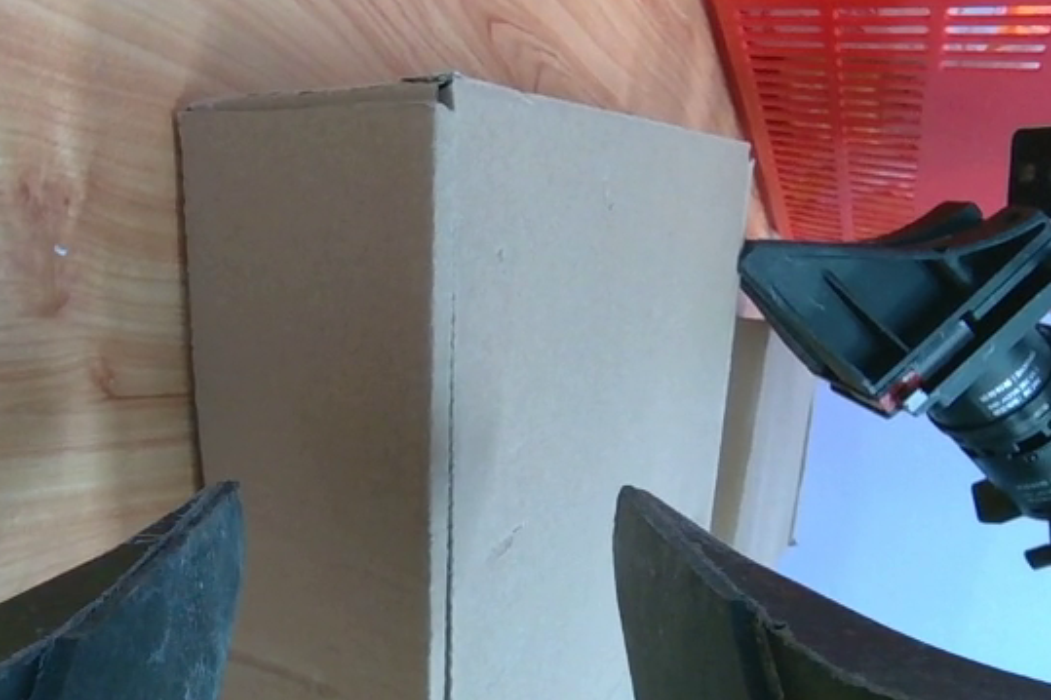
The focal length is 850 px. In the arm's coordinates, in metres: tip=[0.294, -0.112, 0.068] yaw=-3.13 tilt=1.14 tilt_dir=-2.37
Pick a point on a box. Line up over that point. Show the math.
Box: pixel (463, 238)
Going straight down, the gripper lands at: (367, 489)
Gap right in the picture ≈ 0.012 m
Gap up in the picture ≈ 0.046 m
Picture right, in the arm's axes = (cos(yaw), sin(yaw)) = (cos(-3.13), sin(-3.13)) = (-1.000, -0.012)
Picture up, in the arm's axes = (-sin(yaw), cos(yaw)) = (0.012, -1.000)
Move = gap right * picture right + gap up * picture up = 0.012 * (-1.000, -0.012) + 0.046 * (0.012, -1.000) = (-0.011, -0.046) m
Target = tip + move = (0.294, -0.112) + (-0.011, -0.046) = (0.283, -0.158) m
Distance to move = sqrt((-0.011)^2 + (-0.046)^2) = 0.047 m
Lined up before the move (within 0.02 m)? 0.047 >= 0.02, so no
